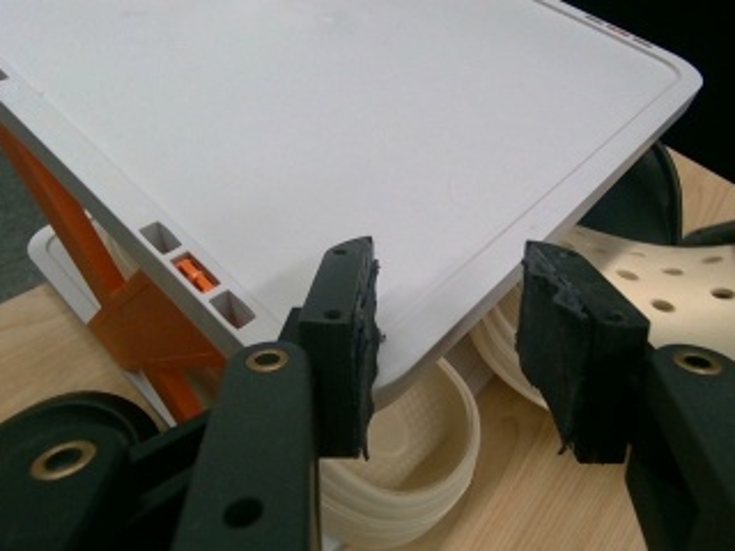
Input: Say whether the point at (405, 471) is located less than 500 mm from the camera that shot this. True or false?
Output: True.
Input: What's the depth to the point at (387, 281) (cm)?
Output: Roughly 12.7 cm.
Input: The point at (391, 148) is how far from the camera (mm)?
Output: Roughly 162 mm.
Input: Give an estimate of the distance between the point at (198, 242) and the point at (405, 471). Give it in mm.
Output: Roughly 143 mm.
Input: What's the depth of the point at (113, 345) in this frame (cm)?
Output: Roughly 24.9 cm.
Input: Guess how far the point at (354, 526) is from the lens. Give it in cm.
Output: Roughly 20.2 cm.
